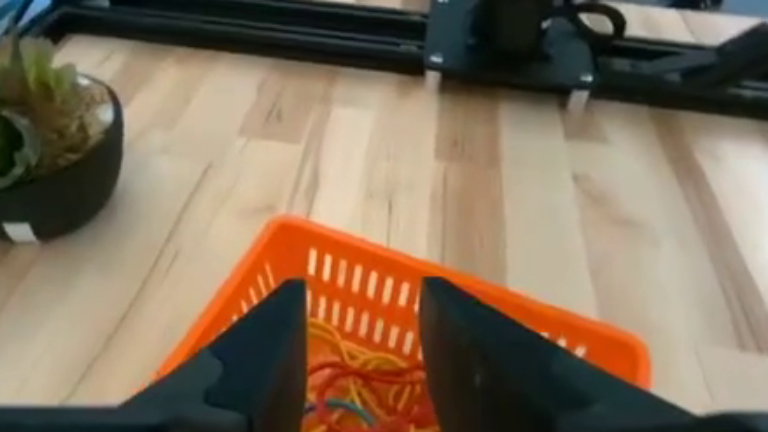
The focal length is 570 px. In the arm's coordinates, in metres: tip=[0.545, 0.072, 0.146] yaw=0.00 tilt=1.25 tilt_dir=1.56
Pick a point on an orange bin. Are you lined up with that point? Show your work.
Orange bin: pixel (361, 277)
Going straight down, the gripper lands: below the picture
Offset right in the picture ≈ 0.011 m
Offset up in the picture ≈ 0.099 m
Picture right, in the arm's axes = (cos(yaw), sin(yaw)) = (cos(0.00), sin(0.00)) = (1.000, 0.000)
Picture up, in the arm's axes = (-sin(yaw), cos(yaw)) = (0.000, 1.000)
Move = offset right · picture right + offset up · picture up = 0.011 · (1.000, 0.000) + 0.099 · (0.000, 1.000) = (0.011, 0.099) m
Goal = tip + move = (0.545, 0.072) + (0.011, 0.099) = (0.556, 0.171) m
Length of the move = √(0.011² + 0.099²) = 0.100 m
Lined up (within 0.02 m)? 0.100 ≥ 0.02, so no
